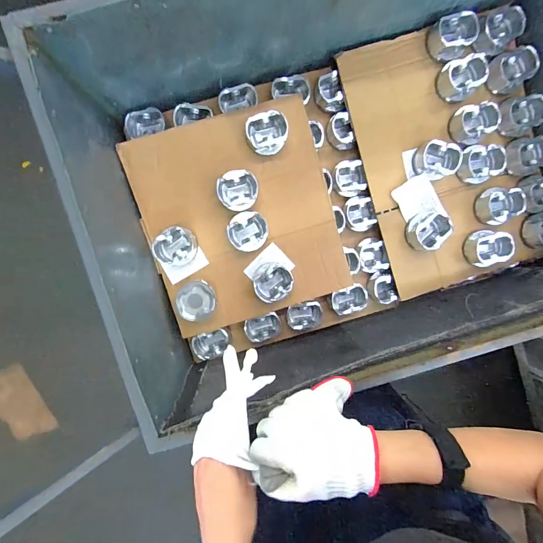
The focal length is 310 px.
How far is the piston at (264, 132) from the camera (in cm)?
74.0
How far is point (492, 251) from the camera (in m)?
0.777
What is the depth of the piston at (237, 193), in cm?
76.2
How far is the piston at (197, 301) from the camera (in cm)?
76.7
